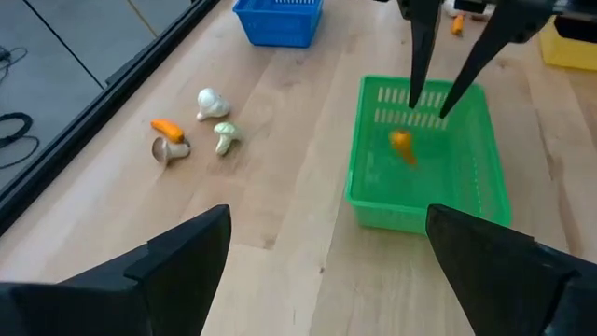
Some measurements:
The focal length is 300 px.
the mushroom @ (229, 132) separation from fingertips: 23.0 cm.
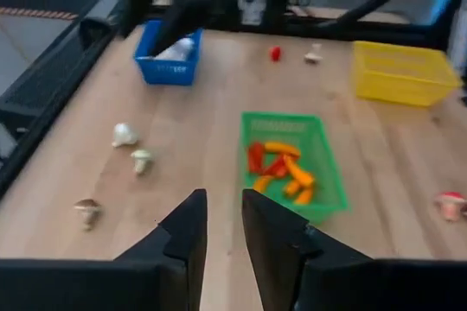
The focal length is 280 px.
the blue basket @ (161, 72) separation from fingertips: 43.7 cm.
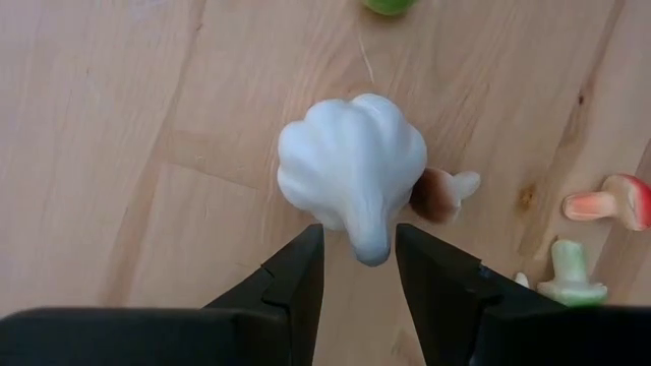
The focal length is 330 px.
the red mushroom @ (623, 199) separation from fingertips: 13.9 cm.
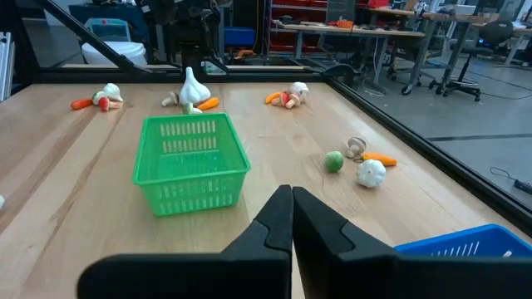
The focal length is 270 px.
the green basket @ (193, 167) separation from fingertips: 27.9 cm.
